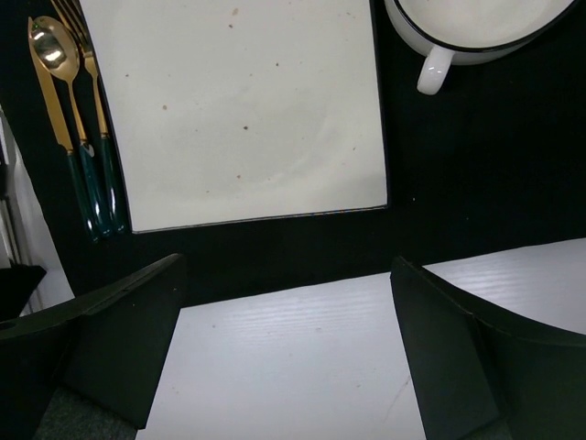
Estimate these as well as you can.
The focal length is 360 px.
What's the spatial distance between pixel (135,269) and pixel (330,293) in inches?
Answer:
7.1 inches
How far does the camera sit from pixel (571,108) in inches?
Answer:
8.8 inches
how far is it pixel (86,241) to pixel (470,49)
In inches, please.
Answer:
13.6 inches
Could you estimate how far pixel (330,293) is from the camera in inches?
Answer:
11.9 inches
